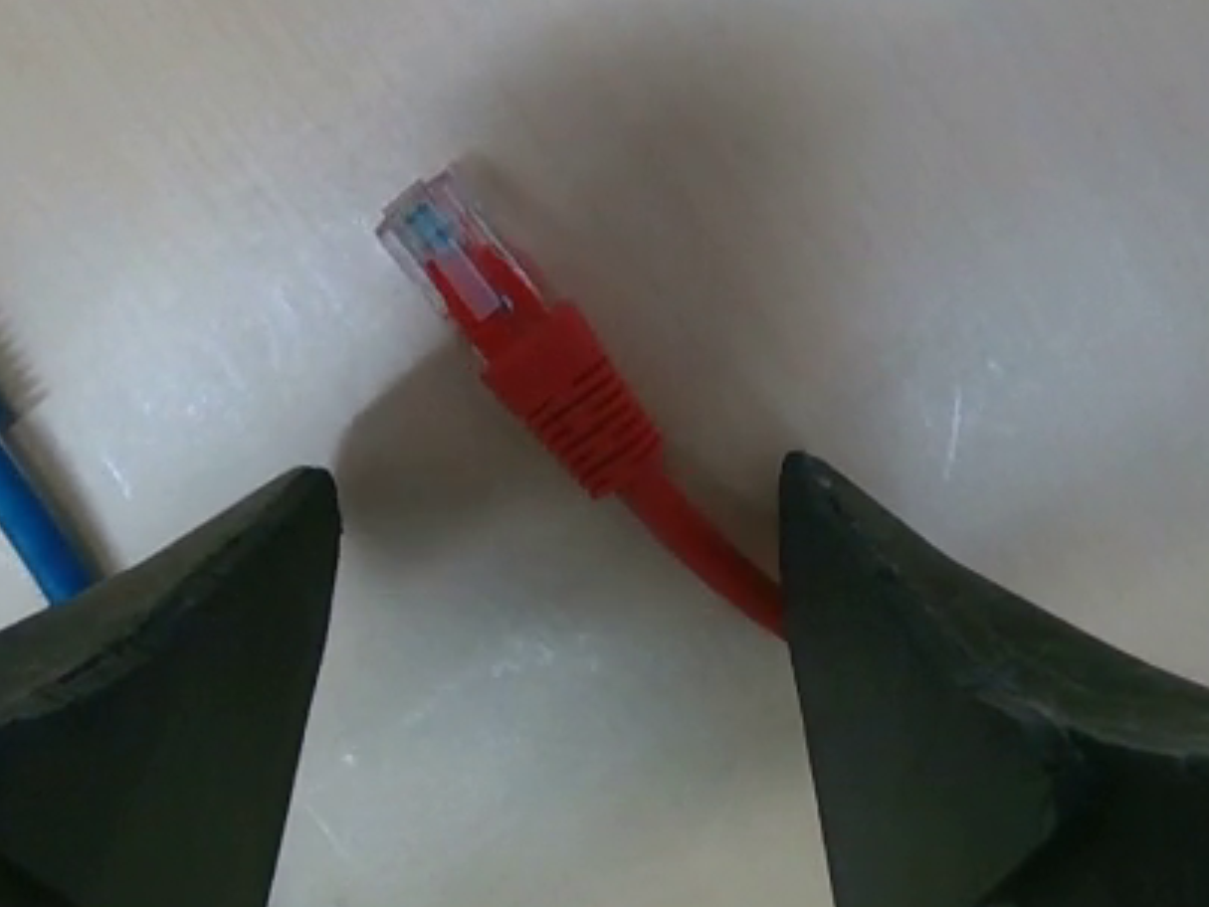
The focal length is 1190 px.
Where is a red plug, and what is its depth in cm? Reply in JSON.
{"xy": [553, 377], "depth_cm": 14.0}
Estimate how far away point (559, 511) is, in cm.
15.7
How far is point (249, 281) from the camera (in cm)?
15.3
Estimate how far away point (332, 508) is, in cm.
14.4
